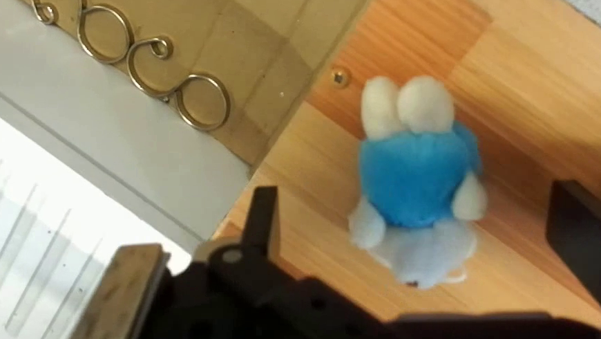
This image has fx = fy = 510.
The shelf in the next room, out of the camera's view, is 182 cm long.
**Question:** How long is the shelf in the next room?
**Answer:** 182 cm

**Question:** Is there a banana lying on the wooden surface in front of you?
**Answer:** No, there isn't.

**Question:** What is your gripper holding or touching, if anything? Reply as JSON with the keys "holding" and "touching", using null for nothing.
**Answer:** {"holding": null, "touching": null}

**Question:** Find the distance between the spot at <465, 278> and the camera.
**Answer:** 7.8in

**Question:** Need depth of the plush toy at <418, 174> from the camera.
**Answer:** 6.7in

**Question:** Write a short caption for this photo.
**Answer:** Plush toy lying on a wooden surface

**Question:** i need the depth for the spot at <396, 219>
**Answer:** 7.0in

